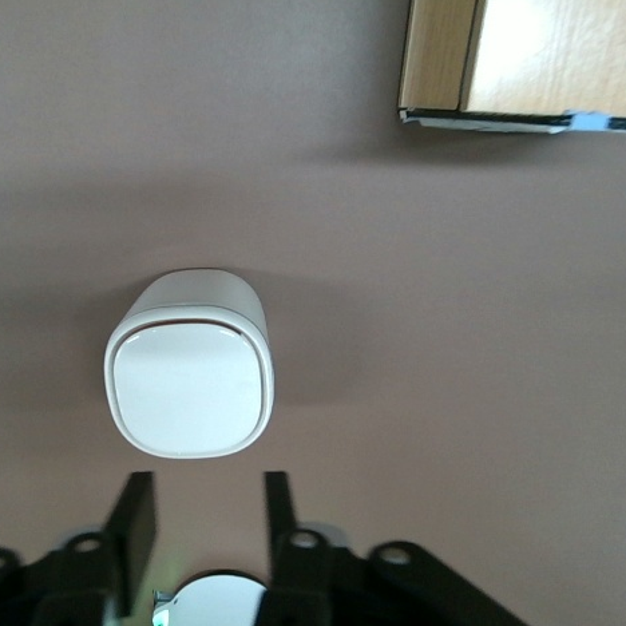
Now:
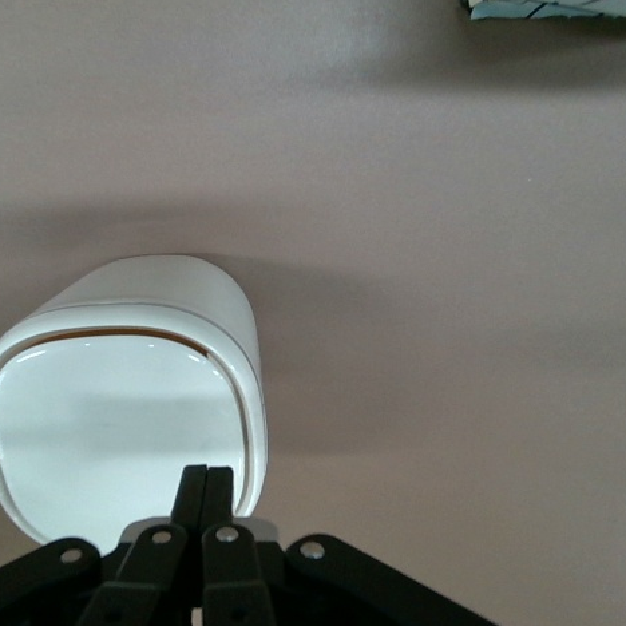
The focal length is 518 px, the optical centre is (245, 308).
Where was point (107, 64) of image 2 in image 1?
[169, 145]
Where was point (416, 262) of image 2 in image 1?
[371, 273]
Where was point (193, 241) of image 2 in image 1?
[222, 258]
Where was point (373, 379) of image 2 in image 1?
[343, 352]
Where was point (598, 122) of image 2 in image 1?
[488, 184]
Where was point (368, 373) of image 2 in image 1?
[340, 348]
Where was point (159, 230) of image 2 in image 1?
[200, 251]
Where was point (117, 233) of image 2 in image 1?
[171, 253]
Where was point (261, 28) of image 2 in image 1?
[270, 124]
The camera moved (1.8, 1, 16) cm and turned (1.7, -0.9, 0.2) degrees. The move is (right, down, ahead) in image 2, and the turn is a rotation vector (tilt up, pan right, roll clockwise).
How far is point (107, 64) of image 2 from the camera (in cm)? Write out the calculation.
In image 1: (169, 145)
Lens distortion: small
Without the rotation = (169, 145) rotated by (-1.7, 0.9, -0.2) degrees = (177, 162)
Disparity in y = 162 - 64 = 98 px
Pixels from centre = 162 - 308 = -146 px
Depth = (focal length · move down - pixels from centre · move ahead) / disparity = (518 · 1 - (-146) · 16) / 98 = (518 - (-2336)) / 98 = 2854 / 98 = 29.1 cm
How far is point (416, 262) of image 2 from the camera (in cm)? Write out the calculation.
In image 1: (371, 273)
Lens distortion: small
Without the rotation = (371, 273) rotated by (-1.7, 0.9, -0.2) degrees = (379, 288)
Disparity in x = 379 - 416 = -37 px
Pixels from centre = 379 - 245 = 134 px
Depth = (focal length · move right - pixels from centre · move ahead) / disparity = (518 · 1.8 - 134 · 16) / (-37) = (932.4 - 2144) / (-37) = -1211.6 / (-37) = 32.7 cm
